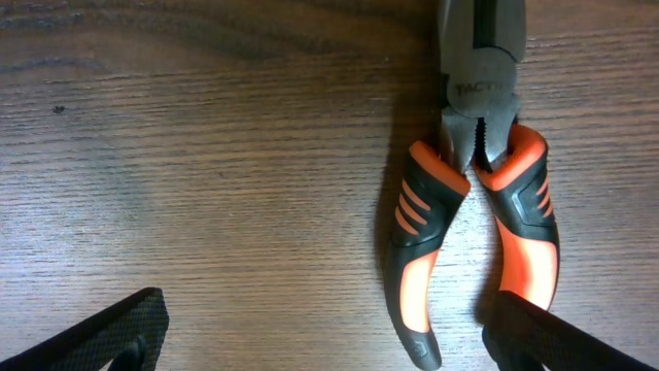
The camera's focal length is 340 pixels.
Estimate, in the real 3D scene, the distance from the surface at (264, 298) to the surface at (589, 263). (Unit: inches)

4.8 in

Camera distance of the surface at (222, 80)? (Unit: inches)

3.6 in

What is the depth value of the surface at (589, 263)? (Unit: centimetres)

12.0 cm

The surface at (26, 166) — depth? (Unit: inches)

4.2 in

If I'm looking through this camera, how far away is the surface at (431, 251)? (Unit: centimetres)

9.7 cm

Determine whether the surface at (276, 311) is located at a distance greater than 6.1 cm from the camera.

yes

